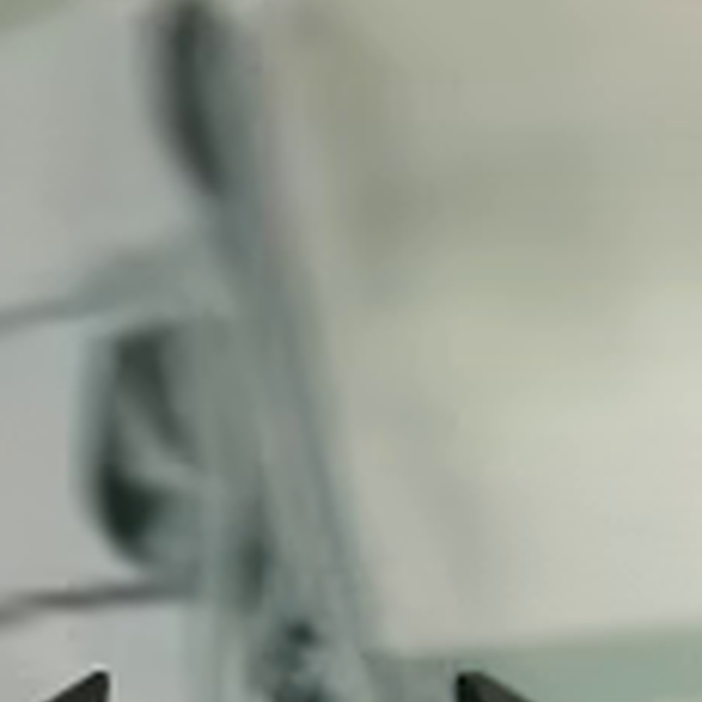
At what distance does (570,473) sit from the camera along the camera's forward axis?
0.226 metres

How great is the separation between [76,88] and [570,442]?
107 millimetres

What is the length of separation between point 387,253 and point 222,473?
0.061 metres

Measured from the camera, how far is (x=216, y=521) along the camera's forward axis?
10.60 inches

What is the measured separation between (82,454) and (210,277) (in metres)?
0.056

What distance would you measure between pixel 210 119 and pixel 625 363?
0.080 m

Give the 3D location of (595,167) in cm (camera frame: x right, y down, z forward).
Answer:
(3.5, -2.6, 20.6)

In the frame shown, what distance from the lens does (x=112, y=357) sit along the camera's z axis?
0.880ft

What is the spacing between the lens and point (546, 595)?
23.6cm

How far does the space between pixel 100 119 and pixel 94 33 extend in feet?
0.049

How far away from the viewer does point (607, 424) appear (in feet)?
0.720

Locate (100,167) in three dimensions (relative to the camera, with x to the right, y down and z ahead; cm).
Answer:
(-4.5, -3.3, 25.3)

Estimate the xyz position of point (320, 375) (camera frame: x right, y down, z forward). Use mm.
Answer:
(-5, 4, 245)

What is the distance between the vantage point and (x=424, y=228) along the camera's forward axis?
8.82 inches

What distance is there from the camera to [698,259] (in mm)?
203

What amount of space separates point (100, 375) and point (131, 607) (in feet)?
0.173

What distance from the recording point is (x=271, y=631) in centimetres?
27.2

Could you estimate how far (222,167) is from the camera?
0.240m
